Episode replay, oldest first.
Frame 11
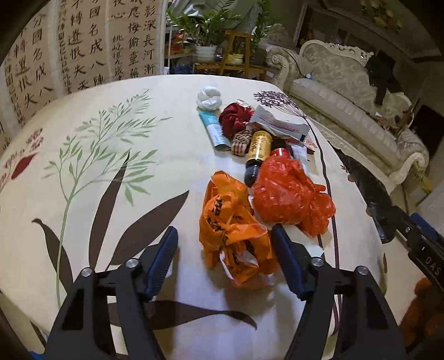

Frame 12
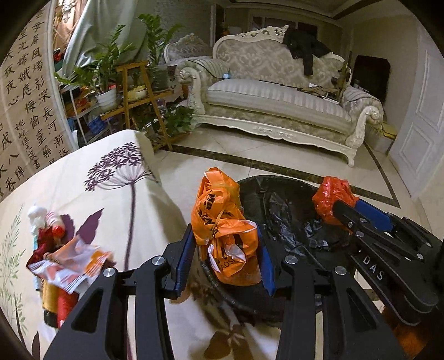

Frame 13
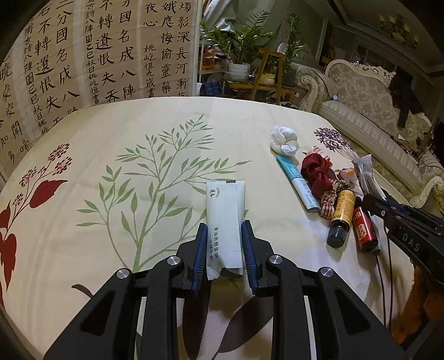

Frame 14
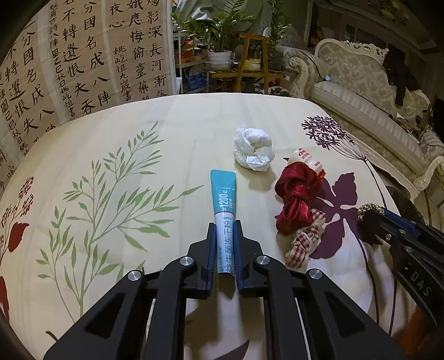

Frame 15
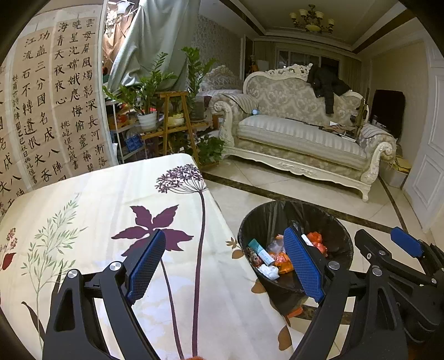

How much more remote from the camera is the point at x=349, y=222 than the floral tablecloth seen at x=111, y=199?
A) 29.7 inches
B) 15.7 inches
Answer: A) 29.7 inches
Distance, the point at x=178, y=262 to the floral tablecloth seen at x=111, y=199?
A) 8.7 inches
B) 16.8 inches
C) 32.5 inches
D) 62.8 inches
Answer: A) 8.7 inches
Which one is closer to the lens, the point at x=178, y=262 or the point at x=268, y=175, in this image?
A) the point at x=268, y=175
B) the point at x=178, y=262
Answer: B) the point at x=178, y=262
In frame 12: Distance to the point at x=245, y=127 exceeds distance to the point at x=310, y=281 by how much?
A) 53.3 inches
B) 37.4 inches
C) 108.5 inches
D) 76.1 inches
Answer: A) 53.3 inches
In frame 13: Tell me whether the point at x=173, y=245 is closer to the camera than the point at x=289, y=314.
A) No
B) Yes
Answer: A) No
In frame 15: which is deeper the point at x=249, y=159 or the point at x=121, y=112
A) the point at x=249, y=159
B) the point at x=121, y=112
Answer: A) the point at x=249, y=159
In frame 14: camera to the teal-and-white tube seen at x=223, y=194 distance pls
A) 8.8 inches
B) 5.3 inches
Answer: B) 5.3 inches
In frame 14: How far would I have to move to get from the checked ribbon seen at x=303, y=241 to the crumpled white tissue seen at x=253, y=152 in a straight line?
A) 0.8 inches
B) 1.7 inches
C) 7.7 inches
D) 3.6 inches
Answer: D) 3.6 inches
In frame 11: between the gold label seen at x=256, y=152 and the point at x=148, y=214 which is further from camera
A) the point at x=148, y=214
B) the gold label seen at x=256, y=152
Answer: B) the gold label seen at x=256, y=152
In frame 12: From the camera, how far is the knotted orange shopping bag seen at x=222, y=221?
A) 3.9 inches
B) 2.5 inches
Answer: A) 3.9 inches
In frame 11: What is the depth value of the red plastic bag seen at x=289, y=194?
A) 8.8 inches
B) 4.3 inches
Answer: B) 4.3 inches
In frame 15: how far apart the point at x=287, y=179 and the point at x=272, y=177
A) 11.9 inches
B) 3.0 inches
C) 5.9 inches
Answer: C) 5.9 inches
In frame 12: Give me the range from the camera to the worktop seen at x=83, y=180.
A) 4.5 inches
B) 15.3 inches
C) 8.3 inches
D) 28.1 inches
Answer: C) 8.3 inches
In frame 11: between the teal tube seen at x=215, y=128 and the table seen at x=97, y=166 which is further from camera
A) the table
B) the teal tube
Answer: B) the teal tube
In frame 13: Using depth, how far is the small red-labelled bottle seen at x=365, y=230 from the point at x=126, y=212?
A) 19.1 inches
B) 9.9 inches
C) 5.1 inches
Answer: B) 9.9 inches
